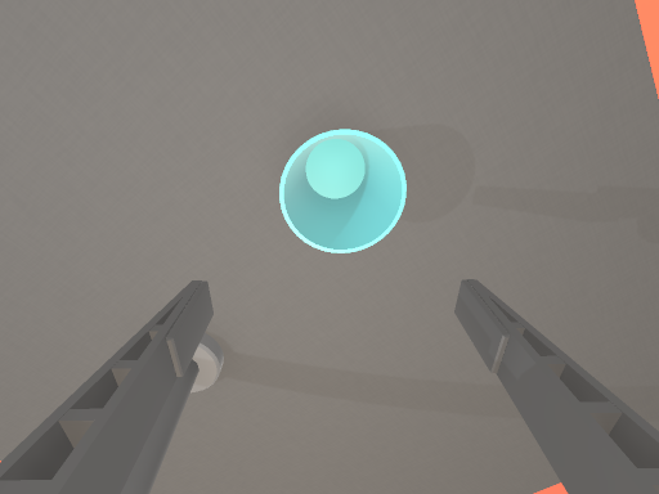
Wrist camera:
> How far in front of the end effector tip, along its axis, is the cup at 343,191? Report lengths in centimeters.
roughly 19.3cm
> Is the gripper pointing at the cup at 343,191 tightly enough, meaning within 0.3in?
no
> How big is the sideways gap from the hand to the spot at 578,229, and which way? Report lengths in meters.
right 0.267m
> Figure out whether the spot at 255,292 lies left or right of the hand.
left
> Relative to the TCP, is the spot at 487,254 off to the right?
yes
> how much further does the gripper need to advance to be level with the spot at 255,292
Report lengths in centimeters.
roughly 19.4cm
